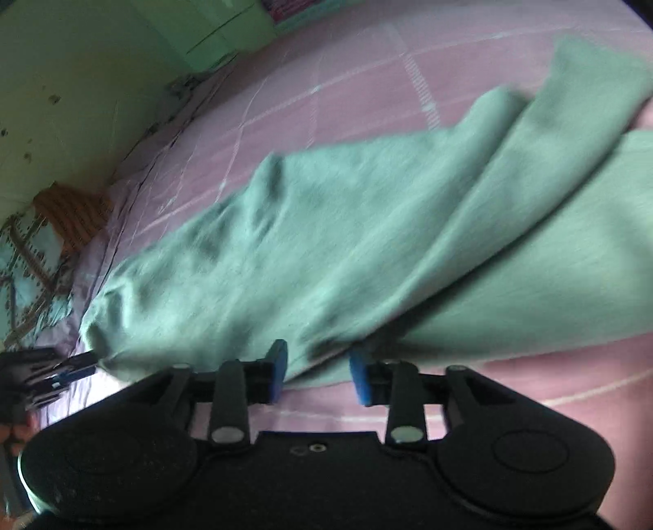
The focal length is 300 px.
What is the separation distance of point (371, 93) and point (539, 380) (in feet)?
1.291

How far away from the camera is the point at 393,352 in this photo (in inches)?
5.59

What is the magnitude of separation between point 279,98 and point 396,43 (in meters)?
0.262

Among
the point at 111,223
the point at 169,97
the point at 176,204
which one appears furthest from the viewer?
the point at 169,97

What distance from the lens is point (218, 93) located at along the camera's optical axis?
956 millimetres

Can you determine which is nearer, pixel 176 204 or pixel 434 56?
pixel 434 56

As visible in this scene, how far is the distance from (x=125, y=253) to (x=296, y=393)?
1.933 ft

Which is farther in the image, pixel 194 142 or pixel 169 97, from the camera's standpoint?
pixel 169 97

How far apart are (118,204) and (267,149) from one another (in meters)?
0.556

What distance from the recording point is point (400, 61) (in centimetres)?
37.0

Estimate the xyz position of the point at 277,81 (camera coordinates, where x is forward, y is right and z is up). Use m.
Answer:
(0.614, -0.093, 0.462)

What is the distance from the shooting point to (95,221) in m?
0.653

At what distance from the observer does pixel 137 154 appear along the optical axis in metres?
0.906

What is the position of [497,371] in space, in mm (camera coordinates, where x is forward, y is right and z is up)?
(124, 93, -52)

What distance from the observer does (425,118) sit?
27.6cm

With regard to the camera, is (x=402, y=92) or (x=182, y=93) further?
(x=182, y=93)

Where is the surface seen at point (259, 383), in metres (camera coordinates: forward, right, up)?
(0.097, -0.019, -0.039)

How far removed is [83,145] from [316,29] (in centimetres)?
102.0

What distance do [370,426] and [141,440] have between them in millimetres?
129

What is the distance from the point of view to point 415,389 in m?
0.075

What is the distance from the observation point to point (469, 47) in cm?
30.3

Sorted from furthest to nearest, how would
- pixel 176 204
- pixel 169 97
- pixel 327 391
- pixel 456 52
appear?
1. pixel 169 97
2. pixel 176 204
3. pixel 456 52
4. pixel 327 391

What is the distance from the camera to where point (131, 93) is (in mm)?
1069
